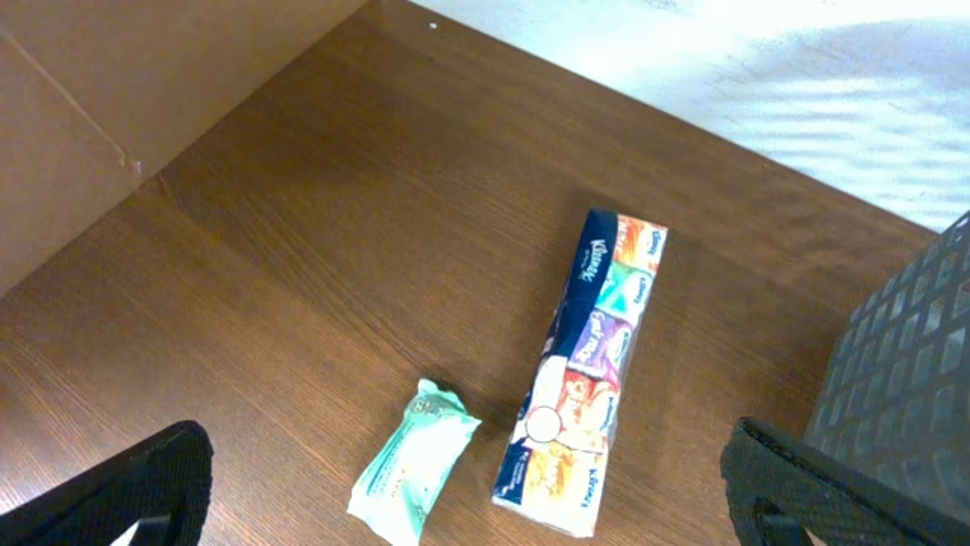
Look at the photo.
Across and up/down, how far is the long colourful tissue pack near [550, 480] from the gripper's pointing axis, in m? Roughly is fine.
The gripper should go 0.05 meters to the right and 0.21 meters down.
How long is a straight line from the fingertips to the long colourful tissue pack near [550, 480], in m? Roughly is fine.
Distance is 0.28 meters.
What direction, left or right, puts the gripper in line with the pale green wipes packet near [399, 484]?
Confirmed: left.
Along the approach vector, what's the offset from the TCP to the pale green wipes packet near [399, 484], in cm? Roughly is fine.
19 centimeters or so.
